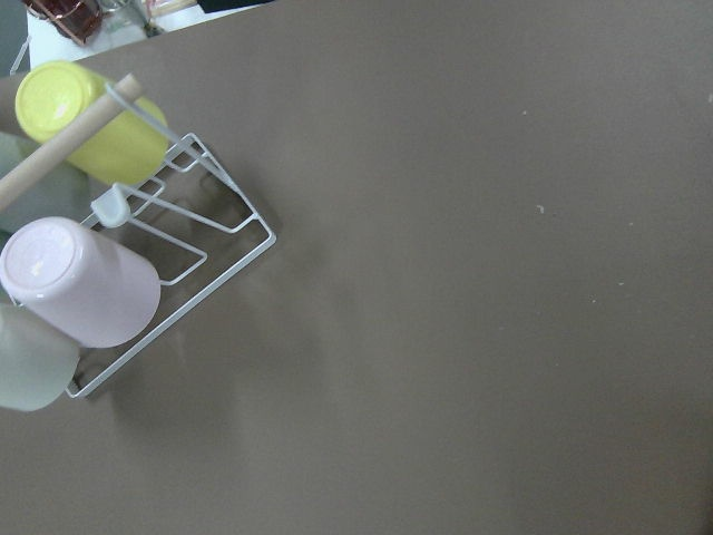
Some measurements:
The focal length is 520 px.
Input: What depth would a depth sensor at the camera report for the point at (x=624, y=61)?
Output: 17.1 in
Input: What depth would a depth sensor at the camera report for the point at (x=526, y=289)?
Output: 16.4 in
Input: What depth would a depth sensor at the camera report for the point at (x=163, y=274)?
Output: 18.3 in
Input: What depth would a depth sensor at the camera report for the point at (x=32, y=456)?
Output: 18.0 in
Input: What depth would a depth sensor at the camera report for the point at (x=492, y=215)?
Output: 16.9 in
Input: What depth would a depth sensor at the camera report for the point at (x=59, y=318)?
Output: 12.9 in
